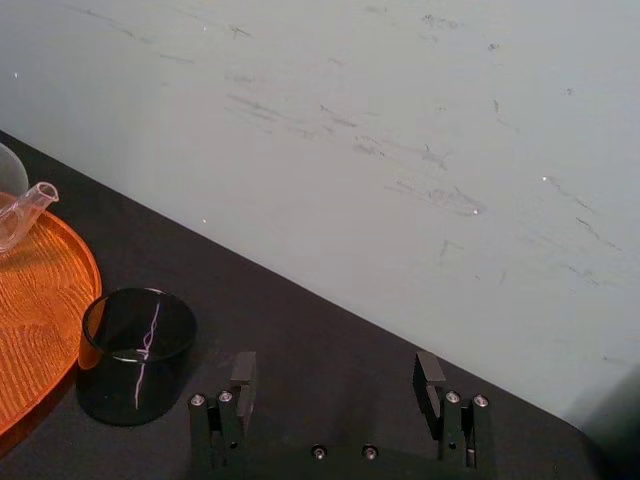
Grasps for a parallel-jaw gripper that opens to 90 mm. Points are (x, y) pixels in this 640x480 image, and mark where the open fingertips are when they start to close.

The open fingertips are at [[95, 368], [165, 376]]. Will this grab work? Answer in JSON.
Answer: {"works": false, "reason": "too_narrow"}

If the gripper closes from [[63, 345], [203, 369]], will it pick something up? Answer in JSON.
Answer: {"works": true}

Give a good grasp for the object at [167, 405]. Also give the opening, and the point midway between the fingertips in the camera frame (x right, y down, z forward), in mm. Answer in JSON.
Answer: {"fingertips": [[59, 349], [204, 359]], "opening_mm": 87, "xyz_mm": [-120, 70, 252]}

